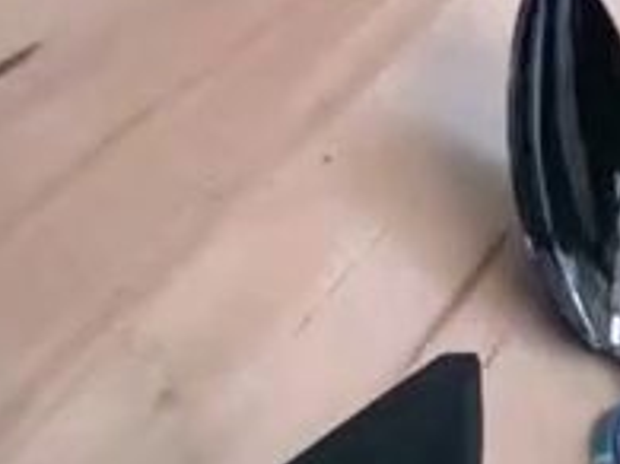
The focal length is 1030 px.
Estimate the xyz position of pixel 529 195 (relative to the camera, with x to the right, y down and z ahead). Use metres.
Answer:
(0.036, -0.006, 0.167)

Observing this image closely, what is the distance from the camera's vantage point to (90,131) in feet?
0.462

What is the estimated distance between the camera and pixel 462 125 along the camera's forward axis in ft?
0.598

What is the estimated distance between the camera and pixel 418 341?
156 mm

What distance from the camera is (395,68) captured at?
0.179 m

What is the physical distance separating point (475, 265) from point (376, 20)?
0.152 ft

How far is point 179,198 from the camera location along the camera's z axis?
14.4cm

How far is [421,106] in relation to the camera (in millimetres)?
178

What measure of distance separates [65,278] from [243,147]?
0.110 ft

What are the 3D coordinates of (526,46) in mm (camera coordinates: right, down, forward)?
(36, -31, 170)

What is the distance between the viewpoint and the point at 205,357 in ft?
0.444

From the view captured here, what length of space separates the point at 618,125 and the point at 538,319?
0.037 metres

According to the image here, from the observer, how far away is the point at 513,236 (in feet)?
0.582

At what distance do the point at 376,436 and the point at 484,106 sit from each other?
114 mm

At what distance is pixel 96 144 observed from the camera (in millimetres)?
140

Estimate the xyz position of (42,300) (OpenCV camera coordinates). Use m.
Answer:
(-0.029, 0.008, 0.128)
